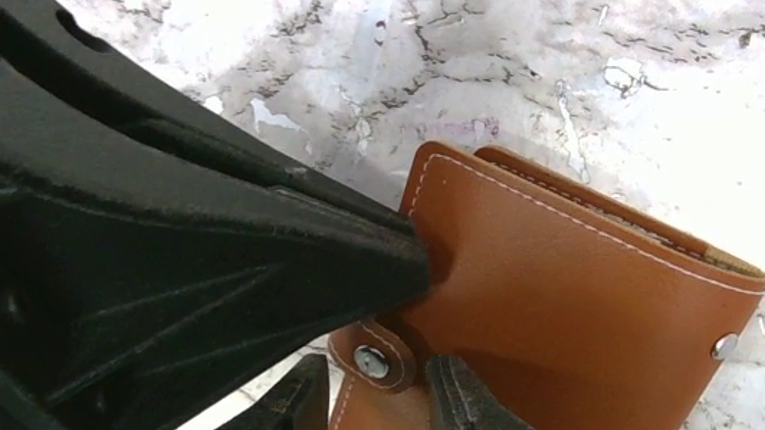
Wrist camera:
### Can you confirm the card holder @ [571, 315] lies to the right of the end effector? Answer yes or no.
Yes.

